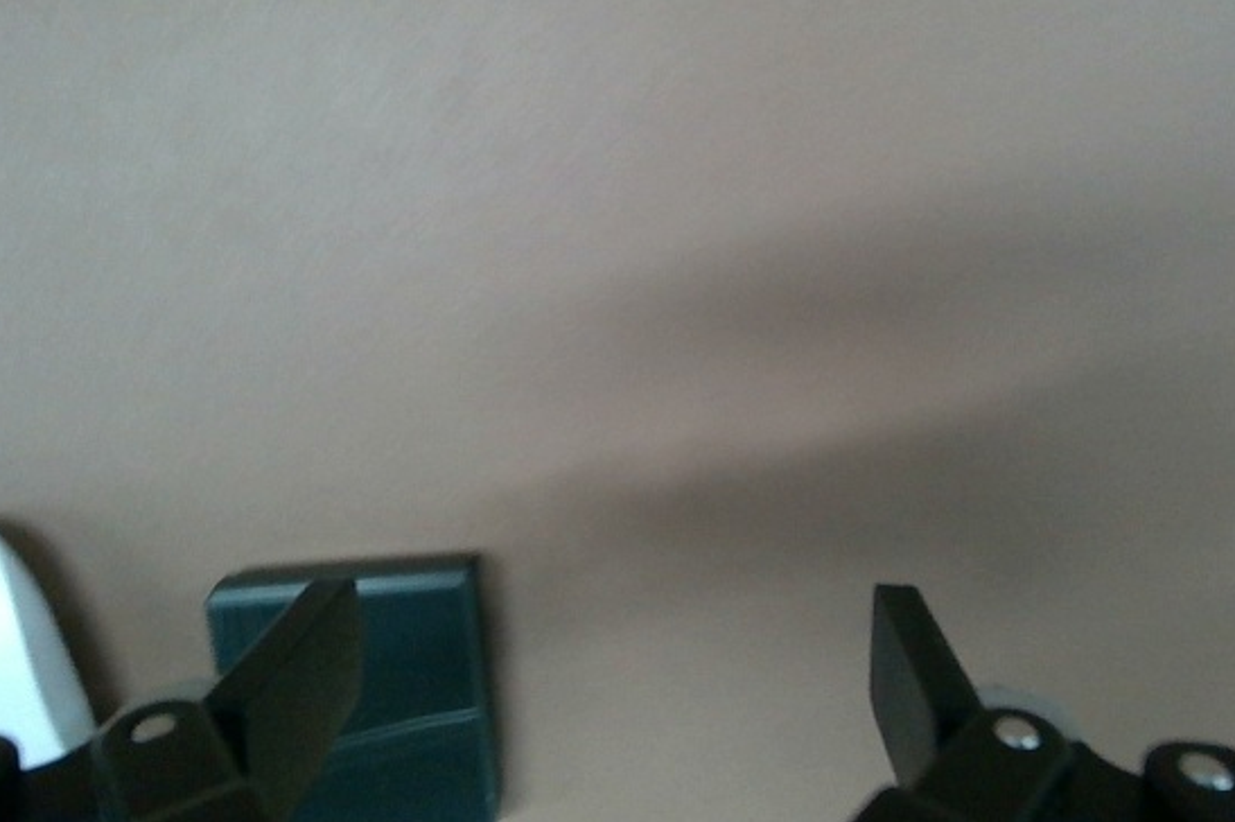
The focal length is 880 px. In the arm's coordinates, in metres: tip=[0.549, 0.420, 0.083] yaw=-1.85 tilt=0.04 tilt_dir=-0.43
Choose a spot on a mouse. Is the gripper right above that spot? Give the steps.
Mouse: at (1, 637)
Going straight down, the gripper lands at: (638, 473)
Offset right in the image ≈ -0.174 m
Offset up in the image ≈ -0.039 m
Image right, in the arm's axes = (cos(yaw), sin(yaw)) = (cos(-1.85), sin(-1.85)) = (-0.276, -0.961)
Image up, in the arm's axes = (-sin(yaw), cos(yaw)) = (0.961, -0.276)
Move = offset right × image right + offset up × image up = -0.174 × (-0.276, -0.961) + (-0.039) × (0.961, -0.276) = (0.011, 0.178) m
Target = tip + move = (0.549, 0.420) + (0.011, 0.178) = (0.560, 0.598) m
Length of the move = √(0.011² + 0.178²) = 0.178 m
Lined up (within 0.02 m)? 0.178 ≥ 0.02, so no
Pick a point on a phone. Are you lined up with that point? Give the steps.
Phone: at (391, 669)
Going straight down, the gripper lands at: (638, 473)
Offset right in the image ≈ -0.069 m
Offset up in the image ≈ -0.051 m
Image right, in the arm's axes = (cos(yaw), sin(yaw)) = (cos(-1.85), sin(-1.85)) = (-0.276, -0.961)
Image up, in the arm's axes = (-sin(yaw), cos(yaw)) = (0.961, -0.276)
Move = offset right × image right + offset up × image up = -0.069 × (-0.276, -0.961) + (-0.051) × (0.961, -0.276) = (-0.030, 0.080) m
Target = tip + move = (0.549, 0.420) + (-0.030, 0.080) = (0.519, 0.500) m
Length of the move = √((-0.030)² + 0.080²) = 0.085 m
Lined up (within 0.02 m)? 0.085 ≥ 0.02, so no
